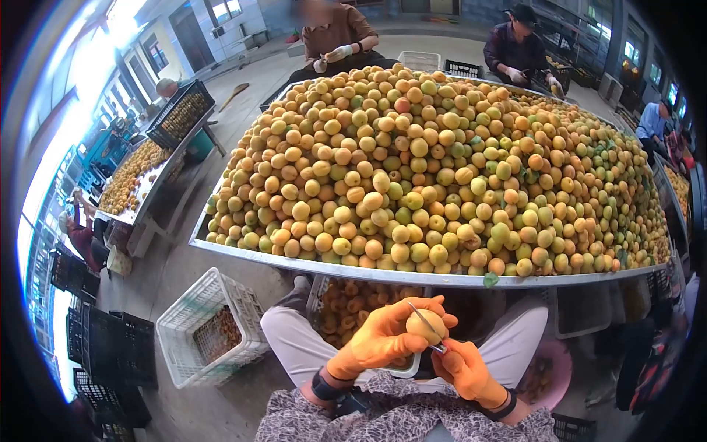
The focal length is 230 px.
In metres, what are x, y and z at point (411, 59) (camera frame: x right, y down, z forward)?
(0.420, -1.368, 1.526)

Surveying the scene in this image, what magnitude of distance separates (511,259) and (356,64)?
1369 millimetres

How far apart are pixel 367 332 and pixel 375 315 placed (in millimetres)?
24

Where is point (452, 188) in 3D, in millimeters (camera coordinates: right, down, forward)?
(233, -84, 547)

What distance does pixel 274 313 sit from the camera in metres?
0.495

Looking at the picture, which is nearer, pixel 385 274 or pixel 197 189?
pixel 385 274

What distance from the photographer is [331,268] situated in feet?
1.640

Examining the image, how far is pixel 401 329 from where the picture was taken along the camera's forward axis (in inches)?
9.47

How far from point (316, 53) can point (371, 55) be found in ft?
1.126

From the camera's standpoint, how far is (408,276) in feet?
1.504

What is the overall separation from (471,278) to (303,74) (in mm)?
1363

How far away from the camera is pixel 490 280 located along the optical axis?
0.422 m

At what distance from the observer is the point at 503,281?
1.369 ft

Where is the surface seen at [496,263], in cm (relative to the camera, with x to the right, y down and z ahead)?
(30.2, 9.7, 43.7)

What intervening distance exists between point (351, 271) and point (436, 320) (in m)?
0.289

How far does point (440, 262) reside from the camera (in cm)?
46.9

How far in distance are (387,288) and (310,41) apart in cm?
142.4

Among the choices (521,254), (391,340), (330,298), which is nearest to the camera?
(391,340)

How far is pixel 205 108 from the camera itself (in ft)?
3.726

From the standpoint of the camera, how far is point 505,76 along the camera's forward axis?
905 mm

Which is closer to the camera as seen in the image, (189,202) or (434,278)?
(434,278)

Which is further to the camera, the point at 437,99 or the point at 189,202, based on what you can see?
the point at 189,202

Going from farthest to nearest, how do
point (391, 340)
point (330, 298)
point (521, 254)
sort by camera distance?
point (330, 298)
point (521, 254)
point (391, 340)
